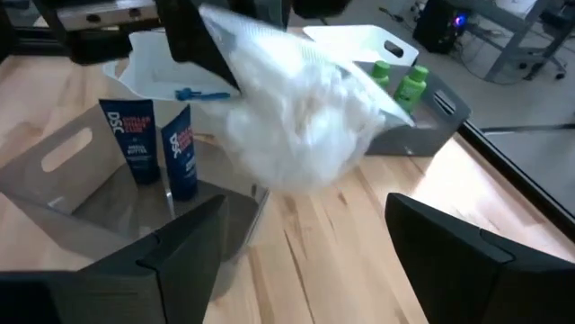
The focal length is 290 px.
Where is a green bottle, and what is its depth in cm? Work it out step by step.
Location: (411, 85)
Edge pixels: (402, 81), (421, 93)
Span in pixels = sqrt((421 - 402)^2 + (93 - 81)^2) = 22 px
Physical span: about 3.4 cm
Distance = focal length * physical span / span in pixels = 290 * 3.4 / 22 = 44.8 cm
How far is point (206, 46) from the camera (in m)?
0.170
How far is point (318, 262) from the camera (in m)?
0.295
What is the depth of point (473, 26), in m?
3.134
